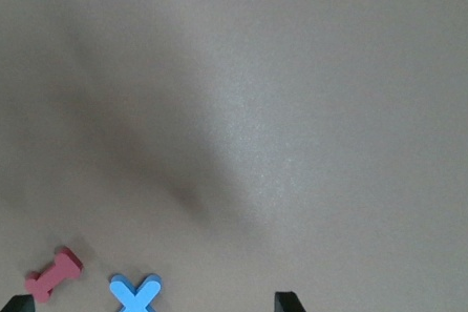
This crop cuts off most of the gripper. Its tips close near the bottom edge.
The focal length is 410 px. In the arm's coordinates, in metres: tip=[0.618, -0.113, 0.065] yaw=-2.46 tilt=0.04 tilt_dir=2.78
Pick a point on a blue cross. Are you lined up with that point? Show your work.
Blue cross: at (134, 300)
Spot straight below the gripper: (159, 238)
Offset right in the picture ≈ -0.014 m
Offset up in the picture ≈ -0.033 m
Picture right, in the arm's axes = (cos(yaw), sin(yaw)) = (cos(-2.46), sin(-2.46)) = (-0.777, -0.630)
Picture up, in the arm's axes = (-sin(yaw), cos(yaw)) = (0.630, -0.777)
Move = offset right · picture right + offset up · picture up = -0.014 · (-0.777, -0.630) + (-0.033) · (0.630, -0.777) = (-0.010, 0.034) m
New position = tip + move = (0.618, -0.113) + (-0.010, 0.034) = (0.608, -0.079) m
Length of the move = √((-0.010)² + 0.034²) = 0.035 m
Lined up (within 0.02 m)? 0.035 ≥ 0.02, so no
